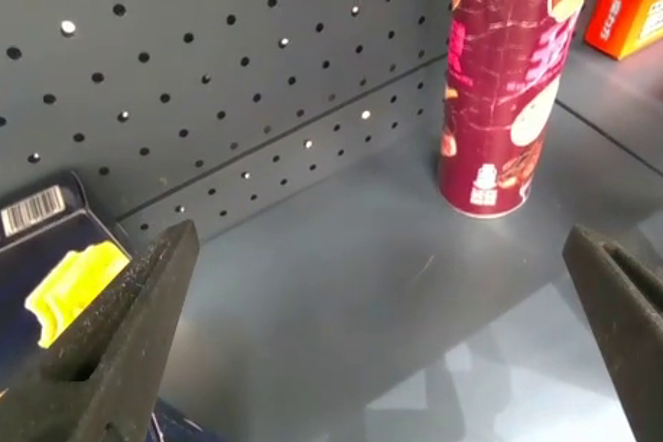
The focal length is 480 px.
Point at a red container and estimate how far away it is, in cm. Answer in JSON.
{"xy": [509, 33], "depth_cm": 21.8}
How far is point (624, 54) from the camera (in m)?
0.384
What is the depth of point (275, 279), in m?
0.318
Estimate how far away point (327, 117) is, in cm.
32.2
